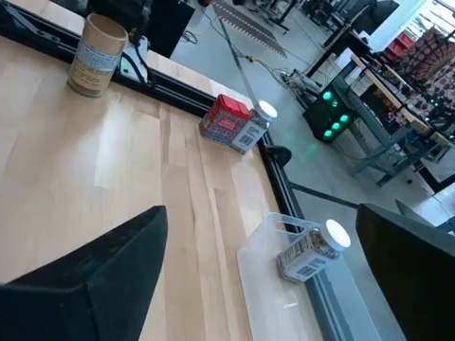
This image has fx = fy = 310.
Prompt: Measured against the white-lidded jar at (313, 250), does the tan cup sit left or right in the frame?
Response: left

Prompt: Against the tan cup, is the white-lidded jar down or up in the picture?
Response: down

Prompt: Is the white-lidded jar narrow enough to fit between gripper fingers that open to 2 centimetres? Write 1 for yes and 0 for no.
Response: 0

